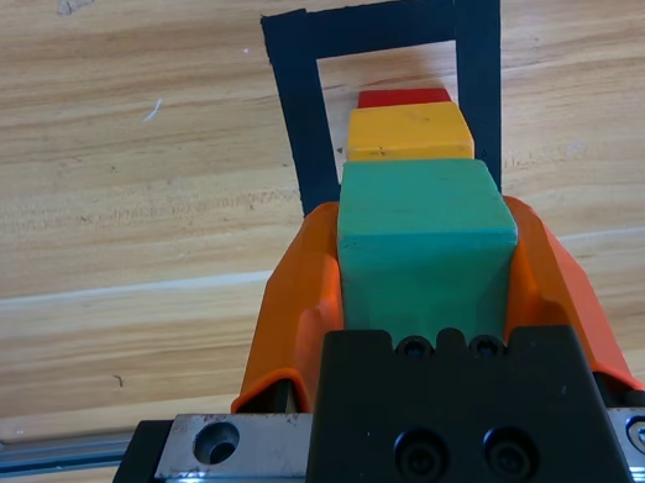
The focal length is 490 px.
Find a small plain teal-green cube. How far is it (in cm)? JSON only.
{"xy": [426, 226], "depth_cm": 11.0}
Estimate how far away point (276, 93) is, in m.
0.223
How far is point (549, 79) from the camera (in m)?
0.224
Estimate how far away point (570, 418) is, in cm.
6.6
